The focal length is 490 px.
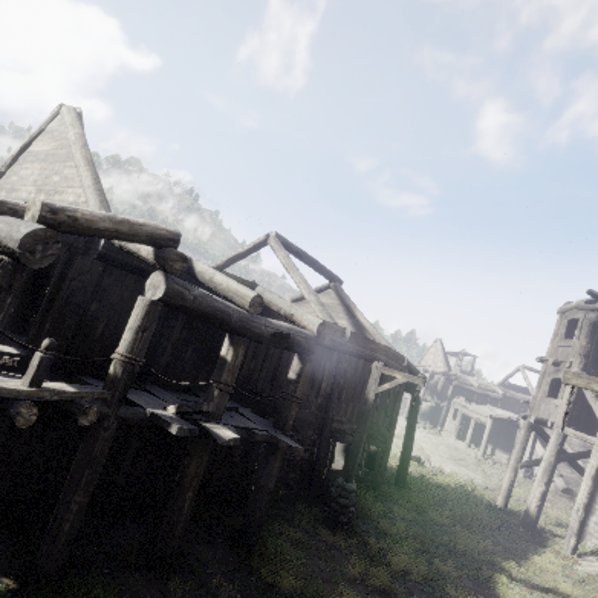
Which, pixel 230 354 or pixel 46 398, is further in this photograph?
pixel 230 354

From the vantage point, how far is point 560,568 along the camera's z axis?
1687cm

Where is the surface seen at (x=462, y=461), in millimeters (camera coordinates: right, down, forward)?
(10706, 10716, 33754)

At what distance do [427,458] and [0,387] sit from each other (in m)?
32.2

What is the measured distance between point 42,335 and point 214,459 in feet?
18.9

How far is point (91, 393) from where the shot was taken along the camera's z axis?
24.2 ft

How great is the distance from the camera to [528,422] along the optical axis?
79.5 feet

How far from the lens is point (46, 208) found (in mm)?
6676

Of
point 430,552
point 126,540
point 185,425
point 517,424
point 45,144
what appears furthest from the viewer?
point 517,424

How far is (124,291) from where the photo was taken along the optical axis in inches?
397

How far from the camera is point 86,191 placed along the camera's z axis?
34.4 feet

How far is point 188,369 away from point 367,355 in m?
8.06

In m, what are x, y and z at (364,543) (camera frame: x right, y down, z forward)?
(1.72, 6.63, 13.71)

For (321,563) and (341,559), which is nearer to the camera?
(321,563)

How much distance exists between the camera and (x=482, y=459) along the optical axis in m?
34.8

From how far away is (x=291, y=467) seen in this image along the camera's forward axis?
15278mm

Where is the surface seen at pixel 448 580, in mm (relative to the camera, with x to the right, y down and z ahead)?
(3658, 6970, 12718)

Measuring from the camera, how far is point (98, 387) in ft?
25.7

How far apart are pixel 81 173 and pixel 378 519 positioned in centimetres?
1361

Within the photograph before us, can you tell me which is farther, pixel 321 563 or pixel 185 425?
pixel 321 563

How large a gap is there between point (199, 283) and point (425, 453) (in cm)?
2810

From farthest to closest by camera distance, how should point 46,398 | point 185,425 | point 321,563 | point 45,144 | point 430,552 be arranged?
point 430,552
point 45,144
point 321,563
point 185,425
point 46,398

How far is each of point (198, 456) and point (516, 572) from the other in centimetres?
1127
